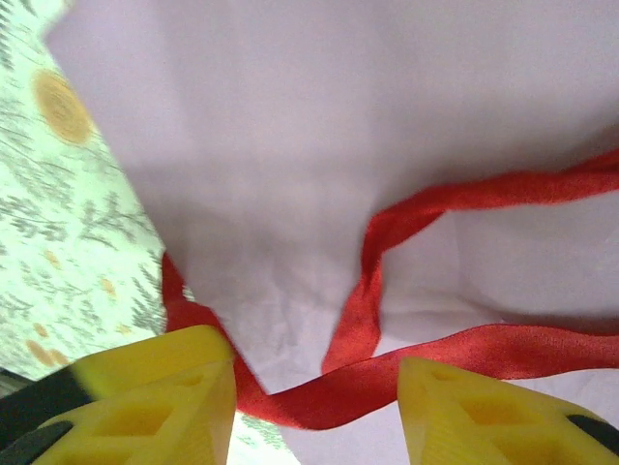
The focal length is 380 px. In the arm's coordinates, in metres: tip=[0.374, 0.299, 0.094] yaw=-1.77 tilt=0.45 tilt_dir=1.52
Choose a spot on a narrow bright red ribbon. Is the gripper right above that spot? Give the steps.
Narrow bright red ribbon: at (529, 346)
Going straight down, the gripper lands at: (382, 260)
Gap right in the image ≈ 0.052 m
Gap up in the image ≈ -0.015 m
Image right, in the arm's axes = (cos(yaw), sin(yaw)) = (cos(-1.77), sin(-1.77)) = (-0.198, -0.980)
Image up, in the arm's axes = (-sin(yaw), cos(yaw)) = (0.980, -0.198)
Move = gap right * image right + gap up * image up = 0.052 * (-0.198, -0.980) + (-0.015) * (0.980, -0.198) = (-0.025, -0.048) m
Goal = tip + move = (0.374, 0.299) + (-0.025, -0.048) = (0.349, 0.251) m
Length of the move = sqrt((-0.025)^2 + (-0.048)^2) = 0.054 m
Lined up (within 0.02 m)? 0.054 >= 0.02, so no
